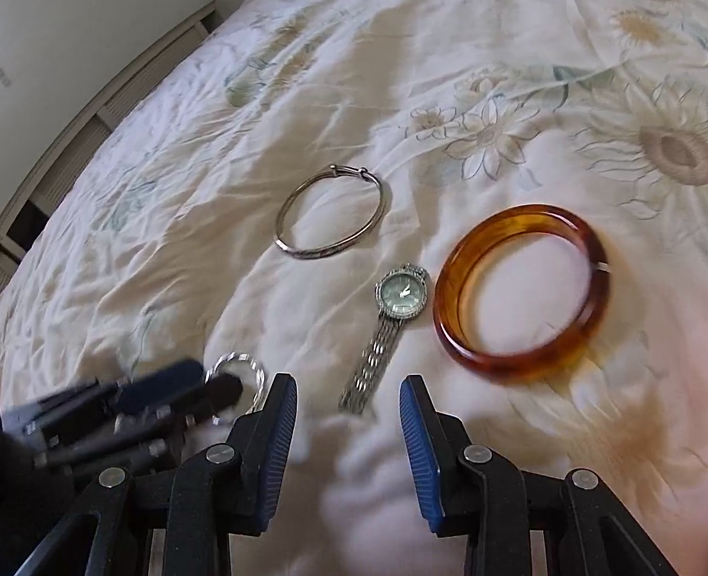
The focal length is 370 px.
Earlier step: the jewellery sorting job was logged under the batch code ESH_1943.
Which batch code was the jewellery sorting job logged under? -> The job was logged under batch code ESH_1943.
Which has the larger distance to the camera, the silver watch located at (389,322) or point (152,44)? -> Farther: point (152,44)
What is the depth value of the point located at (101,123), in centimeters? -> Its depth is about 114.1 cm.
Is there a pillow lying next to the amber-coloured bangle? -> No, there isn't.
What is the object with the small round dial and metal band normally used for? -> It is worn on the wrist to tell the time.
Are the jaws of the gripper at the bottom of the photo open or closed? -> Open
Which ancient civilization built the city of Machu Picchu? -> The Inca
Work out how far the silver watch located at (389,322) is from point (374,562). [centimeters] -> The distance is about 10.1 cm.
